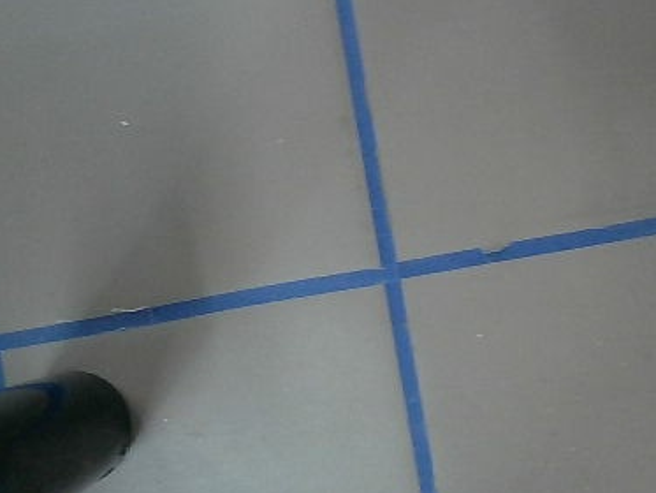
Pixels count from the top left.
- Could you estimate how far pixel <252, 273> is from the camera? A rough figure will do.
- ~47 centimeters
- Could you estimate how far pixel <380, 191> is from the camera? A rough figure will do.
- ~46 centimeters
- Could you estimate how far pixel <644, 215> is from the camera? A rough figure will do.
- ~44 centimeters
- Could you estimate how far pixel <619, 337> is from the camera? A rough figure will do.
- ~44 centimeters
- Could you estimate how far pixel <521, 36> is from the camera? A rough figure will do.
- ~45 centimeters
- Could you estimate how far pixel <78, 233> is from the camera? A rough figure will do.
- ~48 centimeters
